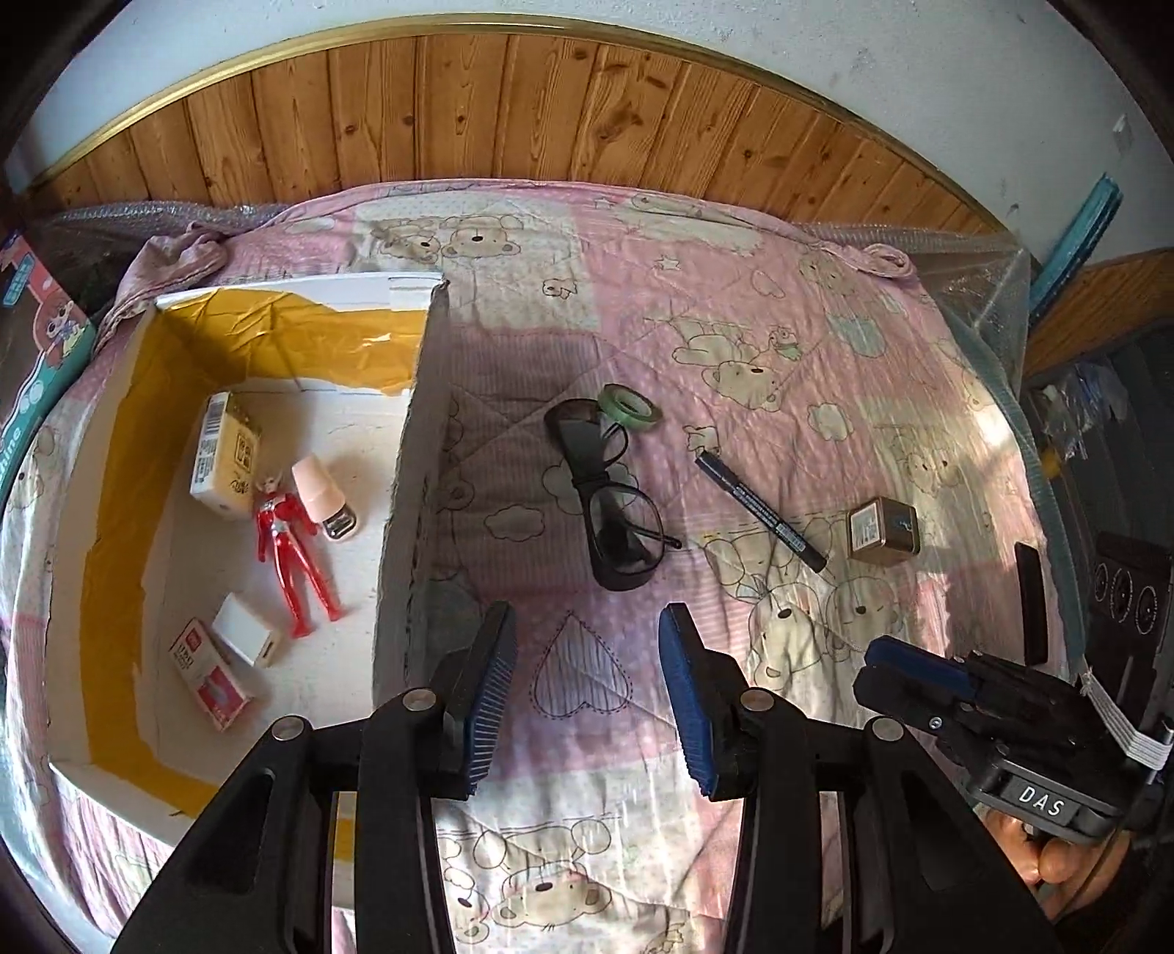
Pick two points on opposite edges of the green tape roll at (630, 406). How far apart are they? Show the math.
Physical size ~ 4.7 cm
Opposite edges: (600, 391), (654, 424)
Size in the image = sqrt((654 - 600)**2 + (424 - 391)**2) = 63 px
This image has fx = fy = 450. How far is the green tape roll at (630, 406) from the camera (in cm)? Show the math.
Depth = focal length * physical size / size in the image = 450 * 4.7 / 63 = 33.6 cm
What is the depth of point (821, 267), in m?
0.526
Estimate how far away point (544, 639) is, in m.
0.274
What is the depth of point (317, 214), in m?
0.378
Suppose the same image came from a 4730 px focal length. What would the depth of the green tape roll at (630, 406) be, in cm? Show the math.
Depth = focal length * physical size / size in the image = 4730 * 4.7 / 63 = 352.9 cm
